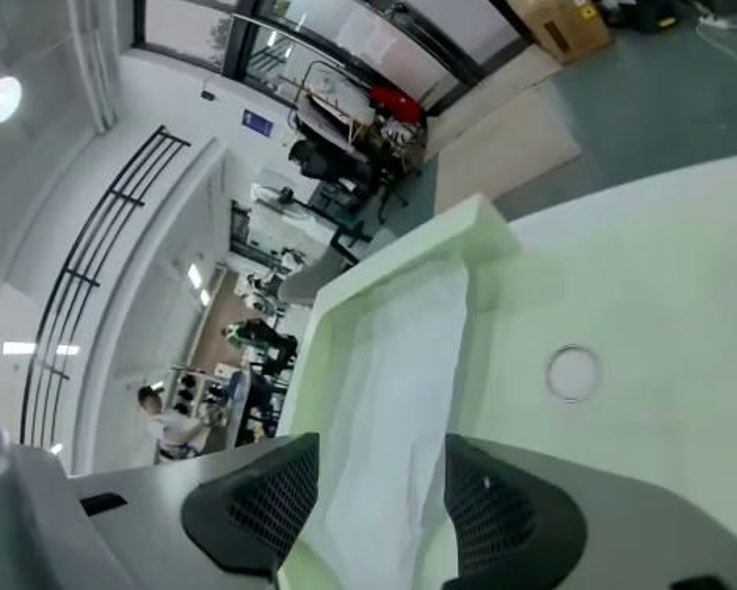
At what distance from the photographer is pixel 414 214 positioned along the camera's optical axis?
2.007 m

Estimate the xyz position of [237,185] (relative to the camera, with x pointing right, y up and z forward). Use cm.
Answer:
(-249.3, 213.3, 410.6)

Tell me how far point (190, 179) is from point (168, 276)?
174.6 centimetres

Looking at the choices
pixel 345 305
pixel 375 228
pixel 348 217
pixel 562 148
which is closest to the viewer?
pixel 345 305

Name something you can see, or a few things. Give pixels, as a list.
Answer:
- small round ring (571, 374)
- pale green tray (693, 302)

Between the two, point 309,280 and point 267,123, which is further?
point 267,123

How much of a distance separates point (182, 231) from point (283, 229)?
1.785m

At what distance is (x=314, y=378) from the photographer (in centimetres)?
23.3

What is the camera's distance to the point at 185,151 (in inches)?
123.93

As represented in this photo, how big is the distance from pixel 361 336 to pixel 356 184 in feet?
7.228

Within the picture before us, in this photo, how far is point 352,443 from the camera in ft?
0.661

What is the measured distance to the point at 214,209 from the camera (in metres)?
4.510

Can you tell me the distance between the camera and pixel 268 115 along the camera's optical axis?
2716 mm

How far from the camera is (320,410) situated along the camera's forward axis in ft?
0.744

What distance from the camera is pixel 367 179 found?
6.898ft

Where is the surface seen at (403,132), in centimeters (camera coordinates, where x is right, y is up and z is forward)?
(38.3, 184.1, 243.4)

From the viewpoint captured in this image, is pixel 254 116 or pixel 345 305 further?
pixel 254 116

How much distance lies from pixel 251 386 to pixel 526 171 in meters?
2.018
